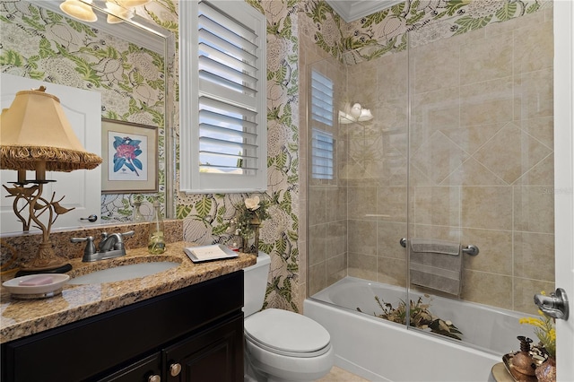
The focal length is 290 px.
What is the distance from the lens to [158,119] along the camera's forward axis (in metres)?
1.51

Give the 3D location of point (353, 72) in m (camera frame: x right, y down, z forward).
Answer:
(0.54, -0.97, 2.37)

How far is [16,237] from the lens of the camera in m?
1.03

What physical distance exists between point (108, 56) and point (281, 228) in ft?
4.68

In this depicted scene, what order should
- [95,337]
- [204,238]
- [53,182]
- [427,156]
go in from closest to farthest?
[95,337], [53,182], [204,238], [427,156]

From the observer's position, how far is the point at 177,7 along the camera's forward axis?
1.58m

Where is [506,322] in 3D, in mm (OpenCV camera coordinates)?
(1370, 821, 1819)

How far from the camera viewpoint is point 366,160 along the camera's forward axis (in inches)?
93.5

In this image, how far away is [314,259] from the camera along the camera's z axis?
2.24 metres

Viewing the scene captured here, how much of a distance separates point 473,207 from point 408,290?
725 mm

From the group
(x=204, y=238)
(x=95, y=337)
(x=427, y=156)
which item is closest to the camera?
(x=95, y=337)

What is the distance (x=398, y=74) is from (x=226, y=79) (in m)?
1.27

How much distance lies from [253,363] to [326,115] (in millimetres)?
1761

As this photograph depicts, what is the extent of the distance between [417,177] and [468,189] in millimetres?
330

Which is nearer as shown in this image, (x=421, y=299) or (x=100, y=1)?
(x=100, y=1)

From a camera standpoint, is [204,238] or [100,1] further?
[204,238]

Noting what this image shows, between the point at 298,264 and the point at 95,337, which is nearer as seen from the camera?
the point at 95,337

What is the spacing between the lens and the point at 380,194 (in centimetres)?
233

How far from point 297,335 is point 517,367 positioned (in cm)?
98

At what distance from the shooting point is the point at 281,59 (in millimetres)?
2141

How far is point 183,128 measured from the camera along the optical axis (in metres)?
1.60

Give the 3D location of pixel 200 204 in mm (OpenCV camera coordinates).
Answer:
(-508, 76, 1707)

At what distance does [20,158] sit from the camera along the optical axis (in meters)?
0.91
